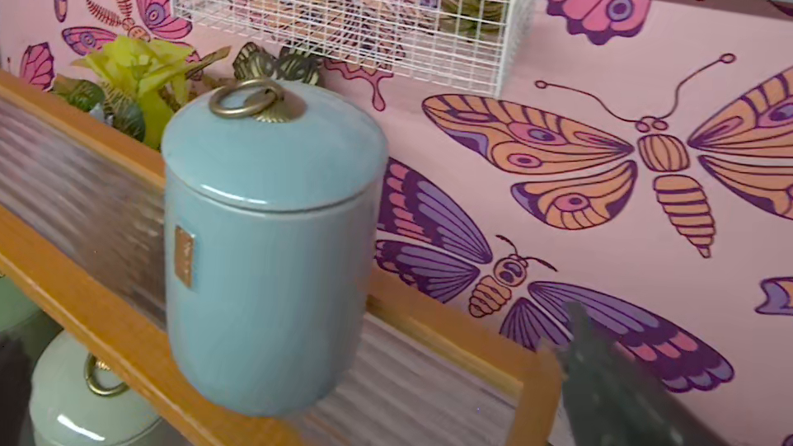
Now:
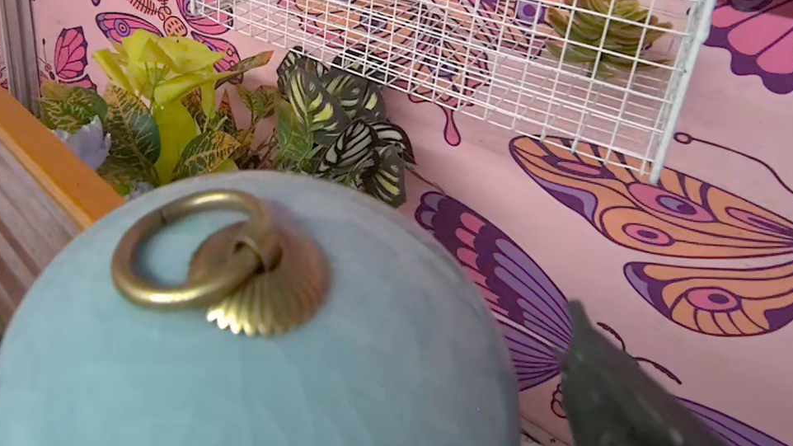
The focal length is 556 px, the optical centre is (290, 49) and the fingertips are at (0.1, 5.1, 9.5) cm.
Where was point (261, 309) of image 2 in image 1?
[277, 122]
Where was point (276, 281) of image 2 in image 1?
[281, 114]
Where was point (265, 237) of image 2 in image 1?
[273, 98]
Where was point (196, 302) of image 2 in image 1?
[251, 113]
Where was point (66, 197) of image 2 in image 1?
[109, 149]
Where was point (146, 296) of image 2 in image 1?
[229, 121]
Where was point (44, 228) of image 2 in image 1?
[96, 169]
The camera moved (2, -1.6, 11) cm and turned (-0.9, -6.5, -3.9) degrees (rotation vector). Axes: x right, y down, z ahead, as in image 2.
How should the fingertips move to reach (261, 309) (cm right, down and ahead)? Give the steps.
In image 1: (277, 122)
Lens distortion: small
Without the rotation = (277, 122) rotated by (0.9, 6.5, 3.9) degrees = (335, 114)
Disparity in y = 114 − 309 = -195 px
Pixels from centre = 114 − 49 = 65 px
Depth = (focal length × move down − pixels from centre × move ahead) / disparity = (556 × (-1.6) − 65 × 11) / (-195) = (-889.6 − 715) / (-195) = -1604.6 / (-195) = 8.2 cm
Right of the camera ≈ -0.4 cm
Down from the camera ≈ 3.6 cm
Offset = (right, down, depth) − fingertips = (-0.4, 3.6, 8.2) − (0.1, 5.1, 9.5) = (-0.5, -1.5, -1.3) cm
Between the fingers? no
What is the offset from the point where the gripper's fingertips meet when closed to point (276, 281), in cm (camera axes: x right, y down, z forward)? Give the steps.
In image 1: (281, 114)
Lens distortion: small
Without the rotation = (281, 114) rotated by (0.9, 6.5, 3.9) degrees = (340, 107)
Disparity in y = 107 − 281 = -174 px
Pixels from centre = 107 − 49 = 58 px
Depth = (focal length × move down − pixels from centre × move ahead) / disparity = (556 × (-1.6) − 58 × 11) / (-174) = (-889.6 − 638) / (-174) = -1527.6 / (-174) = 8.8 cm
Right of the camera ≈ -0.2 cm
Down from the camera ≈ 3.4 cm
Offset = (right, down, depth) − fingertips = (-0.2, 3.4, 8.8) − (0.1, 5.1, 9.5) = (-0.3, -1.7, -0.7) cm
Between the fingers? maybe
